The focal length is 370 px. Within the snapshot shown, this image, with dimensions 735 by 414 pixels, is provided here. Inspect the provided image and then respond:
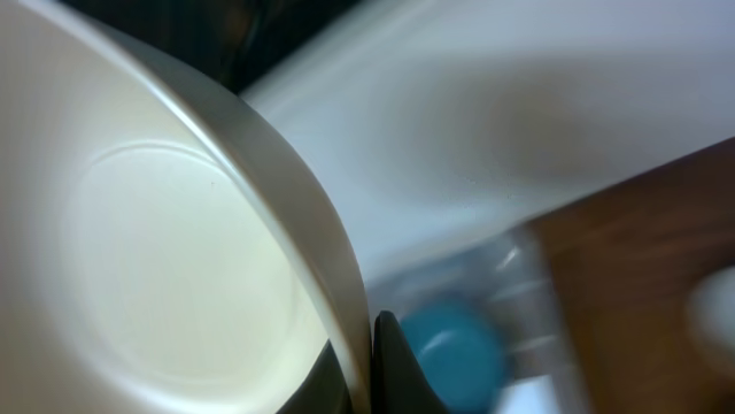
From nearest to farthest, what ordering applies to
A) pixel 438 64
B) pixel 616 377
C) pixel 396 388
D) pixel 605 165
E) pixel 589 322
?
1. pixel 396 388
2. pixel 438 64
3. pixel 616 377
4. pixel 589 322
5. pixel 605 165

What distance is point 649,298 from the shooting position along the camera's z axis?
1.343 ft

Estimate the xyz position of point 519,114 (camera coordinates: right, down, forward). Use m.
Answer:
(0.166, -0.097, 0.397)

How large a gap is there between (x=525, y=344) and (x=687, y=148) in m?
0.312

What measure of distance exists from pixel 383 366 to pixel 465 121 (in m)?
0.364

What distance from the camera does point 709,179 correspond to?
43.2 centimetres

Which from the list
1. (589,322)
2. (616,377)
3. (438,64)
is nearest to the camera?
(438,64)

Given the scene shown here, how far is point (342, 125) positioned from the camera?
1.272 ft

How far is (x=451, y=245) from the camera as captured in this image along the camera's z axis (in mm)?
547

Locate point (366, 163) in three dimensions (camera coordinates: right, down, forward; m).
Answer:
(0.003, -0.048, 0.431)

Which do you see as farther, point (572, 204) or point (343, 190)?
point (572, 204)

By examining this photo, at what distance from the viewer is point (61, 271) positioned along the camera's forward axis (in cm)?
14.2

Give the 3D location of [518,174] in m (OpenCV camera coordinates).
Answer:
(0.195, -0.039, 0.470)

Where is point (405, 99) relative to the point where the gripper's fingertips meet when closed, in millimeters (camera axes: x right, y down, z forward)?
(42, -140, 274)

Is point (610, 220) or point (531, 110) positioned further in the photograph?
point (610, 220)

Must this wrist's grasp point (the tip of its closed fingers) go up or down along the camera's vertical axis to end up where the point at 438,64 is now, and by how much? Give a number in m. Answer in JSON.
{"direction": "up", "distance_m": 0.164}

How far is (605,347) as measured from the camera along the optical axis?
1.349ft

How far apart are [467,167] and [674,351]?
0.283 metres

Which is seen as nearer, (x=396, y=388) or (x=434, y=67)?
(x=396, y=388)

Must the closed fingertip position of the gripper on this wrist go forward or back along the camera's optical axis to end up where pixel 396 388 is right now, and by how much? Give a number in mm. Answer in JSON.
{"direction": "back", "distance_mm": 33}

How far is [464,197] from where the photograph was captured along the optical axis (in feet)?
1.608

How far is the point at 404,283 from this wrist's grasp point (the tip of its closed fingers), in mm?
530

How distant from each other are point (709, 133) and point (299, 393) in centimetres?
57.4

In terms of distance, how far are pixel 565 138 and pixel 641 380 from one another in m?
0.267

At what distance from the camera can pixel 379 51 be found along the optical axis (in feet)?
1.119

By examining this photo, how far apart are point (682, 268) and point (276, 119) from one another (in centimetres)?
46.7

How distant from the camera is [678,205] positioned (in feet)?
1.434
